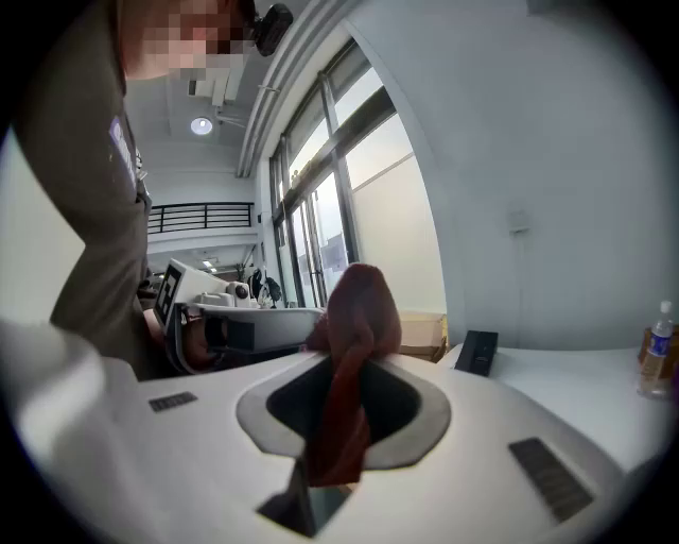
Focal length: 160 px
Length of the straight line joining the spot at (219, 177) and the phone at pixel (475, 353)?
The phone at pixel (475, 353) lies at a distance from the spot at (219, 177) of about 6.16 meters.

quick check: the phone at pixel (475, 353) or the spot at (396, 245) closer to cam?
Weighing the phone at pixel (475, 353) against the spot at (396, 245) for camera distance, the nearer is the phone at pixel (475, 353).

How far from the camera would you say the spot at (458, 145) is?
The image puts the spot at (458, 145) at a depth of 0.54 meters.

Camera-to-spot at (422, 285) range?
From the look of it, the spot at (422, 285) is 1.20 meters from the camera.

